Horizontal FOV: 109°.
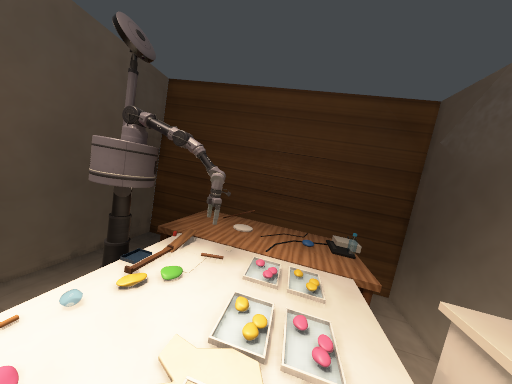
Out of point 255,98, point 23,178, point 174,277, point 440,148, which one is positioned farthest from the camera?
point 255,98

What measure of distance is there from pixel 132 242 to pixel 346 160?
10.642ft

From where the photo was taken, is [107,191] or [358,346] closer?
[358,346]

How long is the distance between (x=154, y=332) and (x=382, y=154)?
2.801 meters

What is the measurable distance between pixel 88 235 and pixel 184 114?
81.83 inches

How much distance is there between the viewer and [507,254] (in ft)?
4.144

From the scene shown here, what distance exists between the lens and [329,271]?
1.246 metres

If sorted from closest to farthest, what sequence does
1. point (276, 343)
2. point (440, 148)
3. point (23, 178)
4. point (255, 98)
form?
point (276, 343), point (23, 178), point (440, 148), point (255, 98)

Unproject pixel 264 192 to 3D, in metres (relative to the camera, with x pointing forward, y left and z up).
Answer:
(2.725, -0.125, -0.007)

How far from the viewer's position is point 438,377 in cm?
62.2

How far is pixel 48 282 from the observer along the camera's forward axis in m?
1.686

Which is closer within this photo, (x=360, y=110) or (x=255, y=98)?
(x=360, y=110)

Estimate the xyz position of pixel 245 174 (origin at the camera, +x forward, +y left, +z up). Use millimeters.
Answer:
(2769, 157, 262)

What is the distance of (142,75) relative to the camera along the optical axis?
2488 mm

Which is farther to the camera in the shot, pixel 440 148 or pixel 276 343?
pixel 440 148

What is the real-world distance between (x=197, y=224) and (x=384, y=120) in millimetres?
2568

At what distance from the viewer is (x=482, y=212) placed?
1.482 m

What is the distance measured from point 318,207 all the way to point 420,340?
1.629m

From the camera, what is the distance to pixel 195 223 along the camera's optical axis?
5.688ft

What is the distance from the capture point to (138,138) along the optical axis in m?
1.133

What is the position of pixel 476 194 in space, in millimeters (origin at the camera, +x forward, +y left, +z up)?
(1560, -1862, -21)

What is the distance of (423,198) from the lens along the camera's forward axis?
2.179 m

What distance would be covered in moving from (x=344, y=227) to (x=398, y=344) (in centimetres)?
123.7
